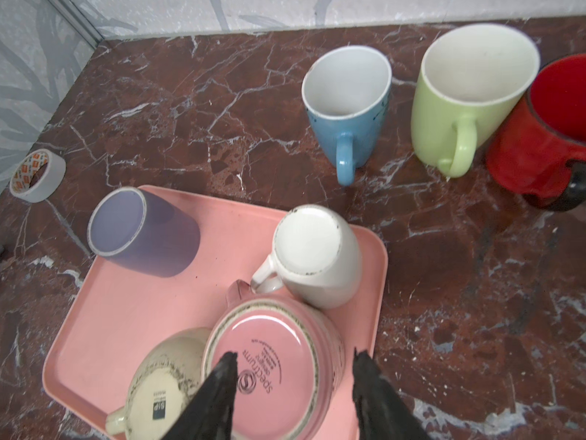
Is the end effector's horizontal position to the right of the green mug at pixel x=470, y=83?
no
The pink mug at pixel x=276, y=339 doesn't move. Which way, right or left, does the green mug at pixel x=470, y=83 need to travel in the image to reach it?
left
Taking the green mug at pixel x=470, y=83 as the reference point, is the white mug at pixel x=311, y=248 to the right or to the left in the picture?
left
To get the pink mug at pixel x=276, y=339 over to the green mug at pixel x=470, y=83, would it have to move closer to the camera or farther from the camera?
farther
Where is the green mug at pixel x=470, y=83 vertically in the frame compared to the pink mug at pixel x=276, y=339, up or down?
up
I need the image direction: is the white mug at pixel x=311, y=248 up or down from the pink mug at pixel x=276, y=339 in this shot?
up
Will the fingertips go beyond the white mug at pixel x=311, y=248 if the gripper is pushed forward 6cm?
no
